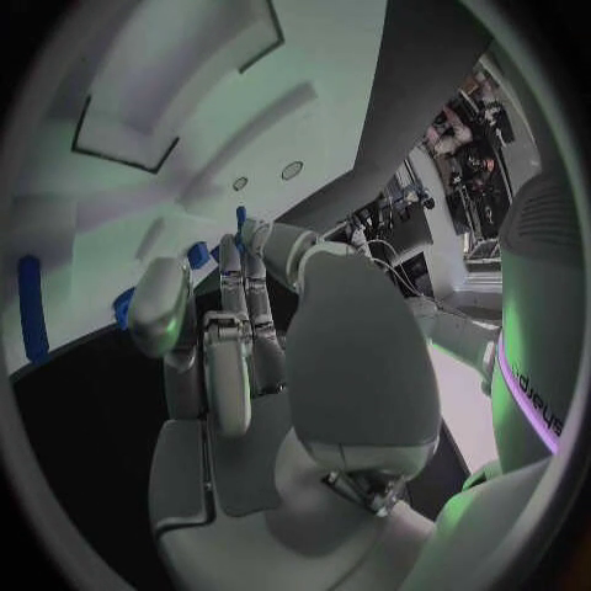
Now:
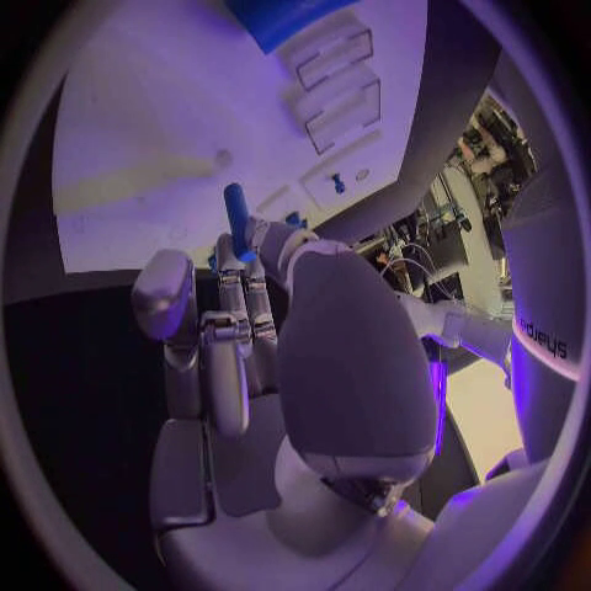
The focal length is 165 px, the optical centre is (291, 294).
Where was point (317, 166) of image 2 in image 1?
[197, 179]
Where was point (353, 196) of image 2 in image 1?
[289, 198]
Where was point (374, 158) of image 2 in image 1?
[310, 141]
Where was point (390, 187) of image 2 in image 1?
[346, 176]
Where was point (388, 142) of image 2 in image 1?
[331, 112]
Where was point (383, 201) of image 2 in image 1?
[336, 194]
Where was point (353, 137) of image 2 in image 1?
[251, 110]
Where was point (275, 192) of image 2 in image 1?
[150, 234]
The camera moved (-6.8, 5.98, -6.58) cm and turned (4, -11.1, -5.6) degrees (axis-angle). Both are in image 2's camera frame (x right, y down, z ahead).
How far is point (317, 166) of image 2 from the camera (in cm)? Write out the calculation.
Same point in image 1: (197, 179)
Lens distortion: too large to triangulate
Depth ~ 17.0 cm
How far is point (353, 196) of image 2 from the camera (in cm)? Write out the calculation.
Same point in image 1: (289, 198)
Lens distortion: too large to triangulate
Depth ~ 27.1 cm
